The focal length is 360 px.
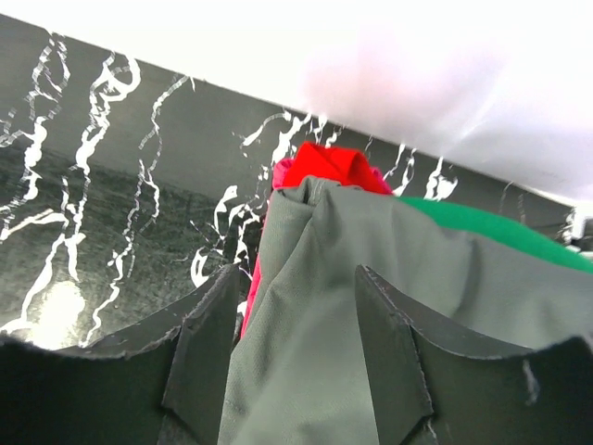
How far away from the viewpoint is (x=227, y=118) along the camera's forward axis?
0.27 meters

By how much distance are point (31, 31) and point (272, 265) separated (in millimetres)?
245

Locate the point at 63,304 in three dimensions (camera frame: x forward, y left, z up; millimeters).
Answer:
(245, 162, -53)

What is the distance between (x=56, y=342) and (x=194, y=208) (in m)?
0.13

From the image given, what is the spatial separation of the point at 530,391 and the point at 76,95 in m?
0.31

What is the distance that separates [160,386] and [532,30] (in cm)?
17.7

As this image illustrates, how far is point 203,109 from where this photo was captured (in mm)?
268

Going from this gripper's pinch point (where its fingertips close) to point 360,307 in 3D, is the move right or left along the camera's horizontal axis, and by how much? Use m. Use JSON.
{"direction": "right", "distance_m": 0.025}

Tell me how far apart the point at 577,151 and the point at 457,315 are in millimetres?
140

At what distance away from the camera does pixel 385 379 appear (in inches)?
3.89

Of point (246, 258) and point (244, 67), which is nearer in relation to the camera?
point (244, 67)

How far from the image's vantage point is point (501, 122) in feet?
0.70

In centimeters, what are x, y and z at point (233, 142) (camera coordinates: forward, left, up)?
(26.8, 4.9, 6.2)

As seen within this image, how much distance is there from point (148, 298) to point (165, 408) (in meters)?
0.20

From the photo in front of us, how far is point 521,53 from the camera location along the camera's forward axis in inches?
6.15

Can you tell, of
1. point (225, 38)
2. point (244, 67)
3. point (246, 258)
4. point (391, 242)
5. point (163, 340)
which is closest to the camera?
point (163, 340)

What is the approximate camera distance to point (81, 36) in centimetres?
25.8

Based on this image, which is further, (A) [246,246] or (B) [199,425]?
(A) [246,246]

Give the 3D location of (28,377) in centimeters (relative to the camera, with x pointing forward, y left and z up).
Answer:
(3.9, 3.0, -1.7)

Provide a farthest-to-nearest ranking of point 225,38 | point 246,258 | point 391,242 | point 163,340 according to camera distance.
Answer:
1. point 246,258
2. point 225,38
3. point 391,242
4. point 163,340

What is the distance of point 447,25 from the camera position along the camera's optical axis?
0.502ft

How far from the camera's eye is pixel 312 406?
0.608ft

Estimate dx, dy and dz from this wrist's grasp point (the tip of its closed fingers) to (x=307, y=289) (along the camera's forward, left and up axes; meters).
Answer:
(0.037, -0.005, -0.013)

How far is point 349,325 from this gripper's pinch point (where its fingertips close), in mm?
54

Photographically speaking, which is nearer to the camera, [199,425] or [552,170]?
[199,425]

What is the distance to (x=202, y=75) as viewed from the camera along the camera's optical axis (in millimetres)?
266

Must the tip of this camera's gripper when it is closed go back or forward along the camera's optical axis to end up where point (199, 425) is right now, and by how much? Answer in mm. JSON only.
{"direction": "back", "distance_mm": 57}
